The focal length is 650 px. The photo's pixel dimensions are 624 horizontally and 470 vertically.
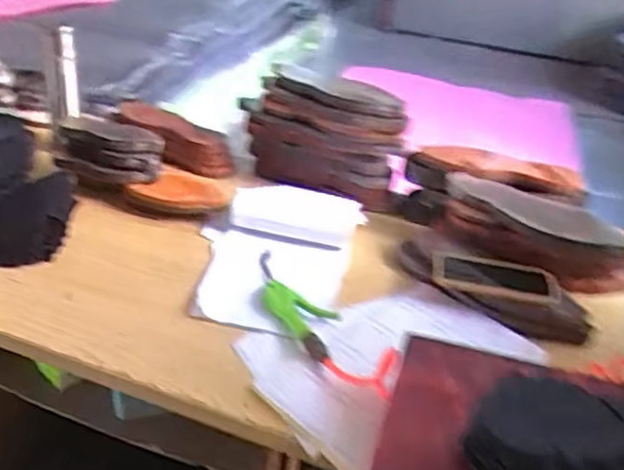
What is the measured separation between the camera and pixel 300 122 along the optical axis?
1.176 meters

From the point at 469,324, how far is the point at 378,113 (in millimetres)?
397

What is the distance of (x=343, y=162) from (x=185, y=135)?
0.314 m

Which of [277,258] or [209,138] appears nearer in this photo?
[277,258]

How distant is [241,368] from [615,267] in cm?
59.6

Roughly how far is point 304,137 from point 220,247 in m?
0.275

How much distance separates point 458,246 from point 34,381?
689 millimetres

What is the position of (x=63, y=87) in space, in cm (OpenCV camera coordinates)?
(-46.3, -27.5, 118.0)

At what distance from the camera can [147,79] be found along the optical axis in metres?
2.267

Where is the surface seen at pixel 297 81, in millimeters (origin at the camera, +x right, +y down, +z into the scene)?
(-26, -273, 1158)

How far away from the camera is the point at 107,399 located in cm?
89.0

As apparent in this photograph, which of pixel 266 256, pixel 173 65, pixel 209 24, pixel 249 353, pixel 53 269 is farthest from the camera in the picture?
pixel 209 24

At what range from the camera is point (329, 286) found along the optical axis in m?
1.002

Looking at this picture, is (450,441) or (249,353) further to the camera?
(249,353)

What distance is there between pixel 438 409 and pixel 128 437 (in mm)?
439

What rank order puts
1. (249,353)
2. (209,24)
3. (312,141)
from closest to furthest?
1. (249,353)
2. (312,141)
3. (209,24)

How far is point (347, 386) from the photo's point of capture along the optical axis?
76.7cm

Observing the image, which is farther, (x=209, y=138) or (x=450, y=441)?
(x=209, y=138)

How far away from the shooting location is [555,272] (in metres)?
1.028

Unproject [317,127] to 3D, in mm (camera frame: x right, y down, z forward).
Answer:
(9, -192, 1163)

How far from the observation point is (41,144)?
51.12 inches

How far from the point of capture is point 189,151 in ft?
4.108

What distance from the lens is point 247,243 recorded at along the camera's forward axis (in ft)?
3.464
